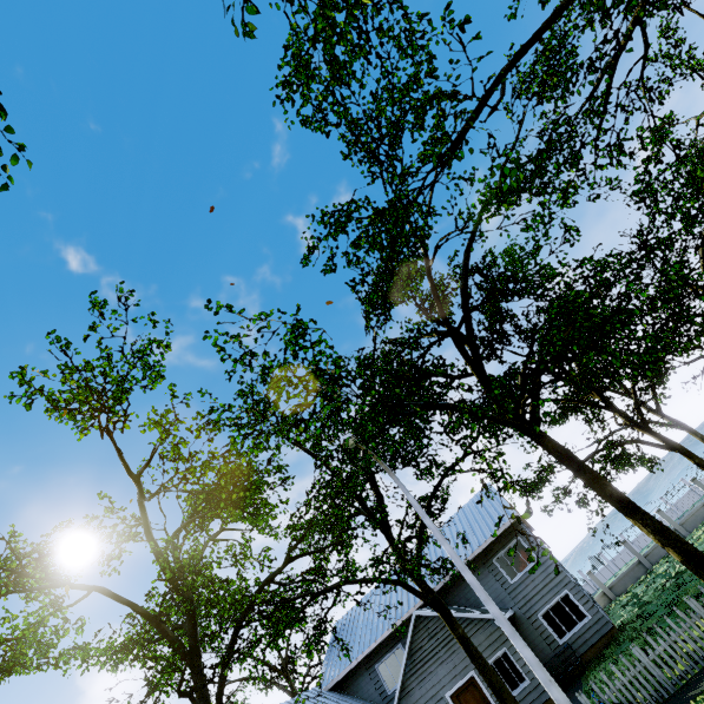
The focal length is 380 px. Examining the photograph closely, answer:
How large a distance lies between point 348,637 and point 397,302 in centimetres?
2284

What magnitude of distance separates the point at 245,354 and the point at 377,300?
6.74m

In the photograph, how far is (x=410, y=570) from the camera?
1301cm

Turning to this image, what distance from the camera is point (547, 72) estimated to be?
12.4 meters

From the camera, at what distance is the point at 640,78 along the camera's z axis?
685 centimetres

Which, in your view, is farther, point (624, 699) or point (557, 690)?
point (624, 699)

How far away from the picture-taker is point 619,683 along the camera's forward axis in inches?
412

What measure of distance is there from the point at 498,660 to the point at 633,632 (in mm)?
5812

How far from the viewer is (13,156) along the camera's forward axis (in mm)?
3159

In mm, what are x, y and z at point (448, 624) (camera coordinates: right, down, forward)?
(3627, 10236, 14392)

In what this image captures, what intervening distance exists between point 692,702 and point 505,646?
9.86m

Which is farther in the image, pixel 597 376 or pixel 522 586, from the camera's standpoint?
pixel 522 586

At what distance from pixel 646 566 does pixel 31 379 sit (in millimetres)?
36295

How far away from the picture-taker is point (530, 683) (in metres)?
16.3

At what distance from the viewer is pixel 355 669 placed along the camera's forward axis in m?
22.0

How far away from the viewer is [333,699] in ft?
67.6

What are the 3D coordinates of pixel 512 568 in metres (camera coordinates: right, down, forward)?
(8.69, 11.76, 20.76)

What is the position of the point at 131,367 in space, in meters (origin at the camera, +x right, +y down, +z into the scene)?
(-6.04, 0.41, 10.28)

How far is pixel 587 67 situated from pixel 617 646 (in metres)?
22.1

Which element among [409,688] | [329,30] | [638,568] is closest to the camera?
[329,30]

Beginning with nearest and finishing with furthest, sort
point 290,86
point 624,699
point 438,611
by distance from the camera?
point 290,86 < point 624,699 < point 438,611

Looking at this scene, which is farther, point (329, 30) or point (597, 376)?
point (597, 376)

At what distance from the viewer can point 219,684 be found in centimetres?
1228
